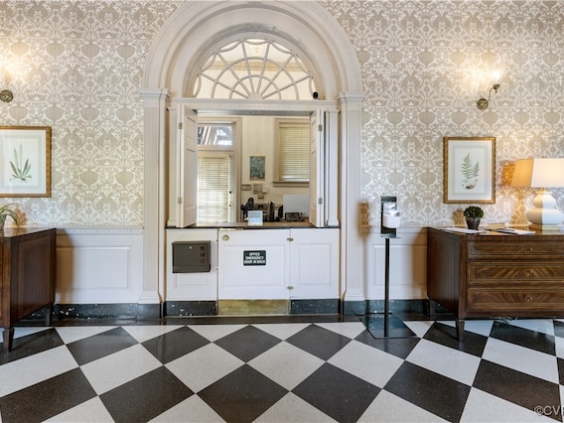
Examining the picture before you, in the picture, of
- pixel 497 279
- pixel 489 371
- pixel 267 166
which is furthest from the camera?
pixel 267 166

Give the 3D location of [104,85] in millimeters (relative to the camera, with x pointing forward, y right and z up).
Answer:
(3157, -1870, 1325)

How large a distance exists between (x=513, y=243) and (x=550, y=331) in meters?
1.02

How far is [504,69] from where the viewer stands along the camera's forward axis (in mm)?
3379

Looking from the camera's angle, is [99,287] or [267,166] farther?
[267,166]

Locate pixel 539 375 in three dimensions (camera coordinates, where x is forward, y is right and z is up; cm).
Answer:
(217, 184, -118)

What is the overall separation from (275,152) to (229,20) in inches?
131

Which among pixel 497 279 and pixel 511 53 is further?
pixel 511 53

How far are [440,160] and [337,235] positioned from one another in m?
1.42

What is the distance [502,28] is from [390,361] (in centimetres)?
373

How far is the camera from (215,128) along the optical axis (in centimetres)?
639

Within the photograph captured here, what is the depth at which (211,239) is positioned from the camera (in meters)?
3.25

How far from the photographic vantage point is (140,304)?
314 cm

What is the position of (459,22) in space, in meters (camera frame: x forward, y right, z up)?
(3.34, 1.96, 2.09)

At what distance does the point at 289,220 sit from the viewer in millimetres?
4115

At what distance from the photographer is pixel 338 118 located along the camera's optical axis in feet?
11.1

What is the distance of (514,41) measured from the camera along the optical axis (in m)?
3.38

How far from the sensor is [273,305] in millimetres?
3279

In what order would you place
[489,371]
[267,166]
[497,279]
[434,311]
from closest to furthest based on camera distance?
[489,371]
[497,279]
[434,311]
[267,166]

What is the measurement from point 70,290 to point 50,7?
9.76ft

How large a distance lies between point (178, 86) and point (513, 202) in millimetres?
3936

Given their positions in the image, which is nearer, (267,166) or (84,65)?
(84,65)

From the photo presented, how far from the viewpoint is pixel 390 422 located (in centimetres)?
170
